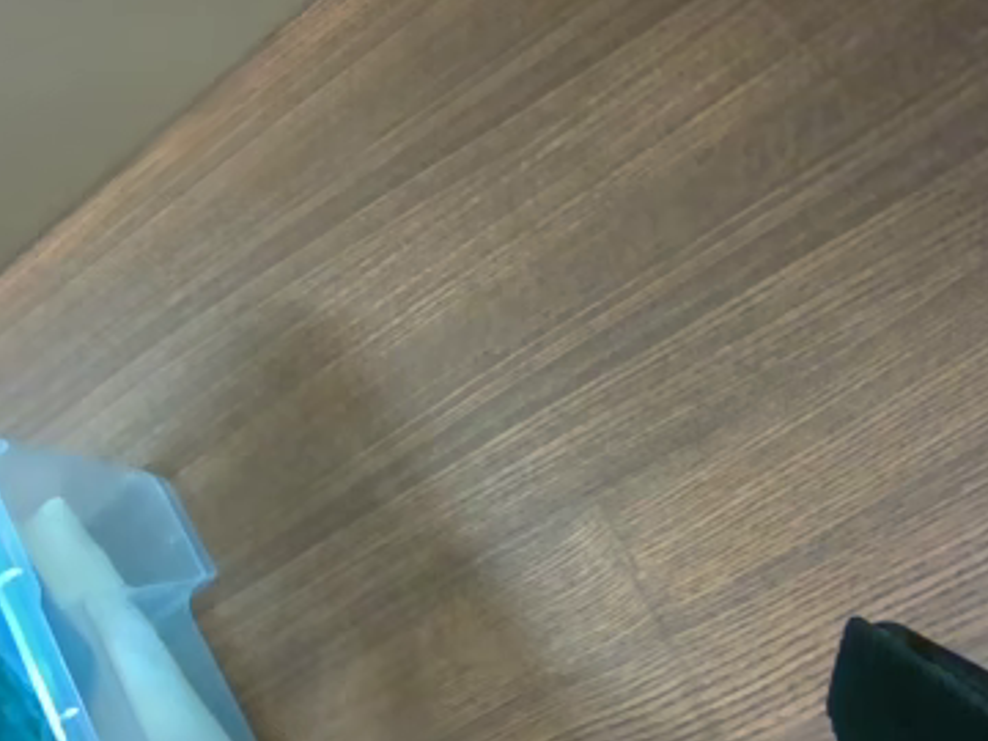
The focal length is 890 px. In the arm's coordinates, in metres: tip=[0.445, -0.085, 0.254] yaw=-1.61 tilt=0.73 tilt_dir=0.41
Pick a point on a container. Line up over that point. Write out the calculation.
Container: pixel (4, 476)
Where the gripper would land: (687, 563)
Gap right in the picture ~ -0.217 m
Gap up in the picture ~ 0.031 m
Picture right, in the arm's axes = (cos(yaw), sin(yaw)) = (cos(-1.61), sin(-1.61)) = (-0.039, -0.999)
Picture up, in the arm's axes = (-sin(yaw), cos(yaw)) = (0.999, -0.039)
Move = gap right * picture right + gap up * picture up = -0.217 * (-0.039, -0.999) + 0.031 * (0.999, -0.039) = (0.039, 0.216) m
Target = tip + move = (0.445, -0.085) + (0.039, 0.216) = (0.484, 0.131) m
Length of the move = sqrt(0.039**2 + 0.216**2) = 0.219 m
Already lined up (within 0.02 m)? 0.219 >= 0.02, so no
